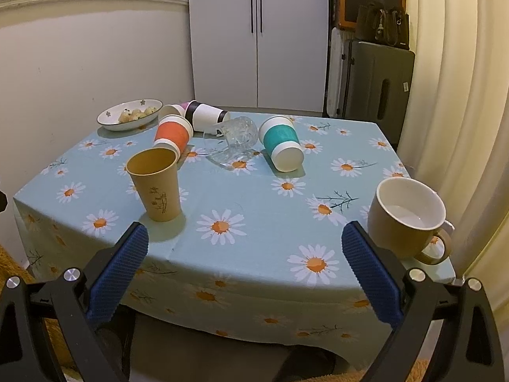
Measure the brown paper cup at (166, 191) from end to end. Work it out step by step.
True size ≈ 10.3 cm
Endpoints: (146, 149), (177, 215)
Size in the image = sqrt((177 - 146)^2 + (215 - 149)^2) = 73 px
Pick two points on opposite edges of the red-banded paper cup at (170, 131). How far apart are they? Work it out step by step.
True size ≈ 6.9 cm
Endpoints: (157, 127), (189, 139)
Size in the image = sqrt((189 - 157)^2 + (139 - 127)^2) = 34 px
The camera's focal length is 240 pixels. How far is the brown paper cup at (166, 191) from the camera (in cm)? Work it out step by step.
Distance from the camera = focal length * true size / size in the image = 240 * 10.3 / 73 = 33.9 cm
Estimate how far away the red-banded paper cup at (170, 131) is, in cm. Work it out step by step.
Distance from the camera = focal length * true size / size in the image = 240 * 6.9 / 34 = 48.7 cm
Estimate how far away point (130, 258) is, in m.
0.089
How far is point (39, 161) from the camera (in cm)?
62.2
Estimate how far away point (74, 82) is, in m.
0.747
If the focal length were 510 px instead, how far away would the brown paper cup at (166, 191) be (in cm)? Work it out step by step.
Distance from the camera = focal length * true size / size in the image = 510 * 10.3 / 73 = 72.0 cm
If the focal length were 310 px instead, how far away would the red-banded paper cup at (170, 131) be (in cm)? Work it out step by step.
Distance from the camera = focal length * true size / size in the image = 310 * 6.9 / 34 = 62.9 cm
